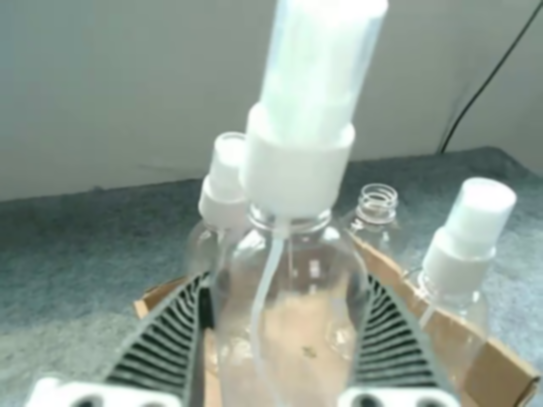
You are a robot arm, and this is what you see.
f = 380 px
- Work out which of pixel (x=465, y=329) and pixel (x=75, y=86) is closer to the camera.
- Pixel (x=465, y=329)
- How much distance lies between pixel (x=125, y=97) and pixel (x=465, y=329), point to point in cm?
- About 33.5 centimetres
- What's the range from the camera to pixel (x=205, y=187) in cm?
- About 16.5 centimetres
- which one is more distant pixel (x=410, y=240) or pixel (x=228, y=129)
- Pixel (x=228, y=129)
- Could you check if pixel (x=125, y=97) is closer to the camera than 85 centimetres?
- Yes
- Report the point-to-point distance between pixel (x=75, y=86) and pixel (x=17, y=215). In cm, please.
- About 13.1 centimetres
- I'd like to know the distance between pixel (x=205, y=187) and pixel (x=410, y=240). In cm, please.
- About 23.3 centimetres
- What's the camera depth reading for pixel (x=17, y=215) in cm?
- About 35.1 centimetres
